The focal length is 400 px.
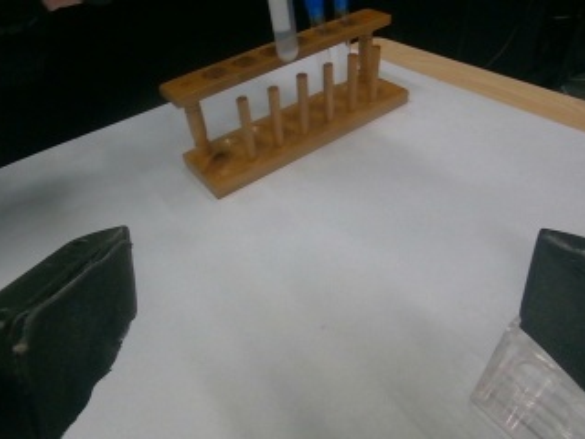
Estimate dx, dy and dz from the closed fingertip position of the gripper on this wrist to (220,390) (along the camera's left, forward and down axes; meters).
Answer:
(0.048, 0.112, 0.091)

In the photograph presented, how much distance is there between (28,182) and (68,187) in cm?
5.1

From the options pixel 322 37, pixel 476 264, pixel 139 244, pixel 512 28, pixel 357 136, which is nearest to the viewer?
pixel 476 264

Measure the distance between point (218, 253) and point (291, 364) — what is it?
0.351ft

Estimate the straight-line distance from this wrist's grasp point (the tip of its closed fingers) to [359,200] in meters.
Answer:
0.224

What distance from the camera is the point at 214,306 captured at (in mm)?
266

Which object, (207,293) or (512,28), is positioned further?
(512,28)

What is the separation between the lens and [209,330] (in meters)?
0.253

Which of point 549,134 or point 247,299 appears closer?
point 247,299

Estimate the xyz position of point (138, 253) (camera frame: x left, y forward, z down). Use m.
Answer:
(0.121, 0.309, 0.026)

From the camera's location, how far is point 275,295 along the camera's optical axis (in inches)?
10.58

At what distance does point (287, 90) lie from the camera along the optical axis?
48.1cm

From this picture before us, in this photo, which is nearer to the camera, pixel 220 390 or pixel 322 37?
pixel 220 390

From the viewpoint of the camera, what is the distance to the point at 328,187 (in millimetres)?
345

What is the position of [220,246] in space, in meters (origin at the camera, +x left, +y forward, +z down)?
(0.056, 0.306, 0.020)

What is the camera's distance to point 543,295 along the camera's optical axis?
82 mm

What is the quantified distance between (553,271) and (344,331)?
177 mm

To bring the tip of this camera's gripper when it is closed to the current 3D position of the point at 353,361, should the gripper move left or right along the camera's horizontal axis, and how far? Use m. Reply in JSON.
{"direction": "right", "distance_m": 0.028}

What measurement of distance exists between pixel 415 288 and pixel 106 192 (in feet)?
0.934

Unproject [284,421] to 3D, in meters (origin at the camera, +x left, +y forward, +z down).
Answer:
(0.004, 0.209, 0.107)

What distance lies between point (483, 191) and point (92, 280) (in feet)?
1.042

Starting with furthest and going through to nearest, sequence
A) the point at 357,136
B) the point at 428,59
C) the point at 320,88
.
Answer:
the point at 428,59
the point at 320,88
the point at 357,136

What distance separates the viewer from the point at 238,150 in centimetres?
37.3

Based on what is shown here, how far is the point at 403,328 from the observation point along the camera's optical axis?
0.796ft

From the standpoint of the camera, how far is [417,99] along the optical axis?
1.441 ft

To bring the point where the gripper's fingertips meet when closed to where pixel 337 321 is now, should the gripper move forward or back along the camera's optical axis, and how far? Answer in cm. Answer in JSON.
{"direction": "forward", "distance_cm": 13.8}

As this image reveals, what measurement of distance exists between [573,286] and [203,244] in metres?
0.264
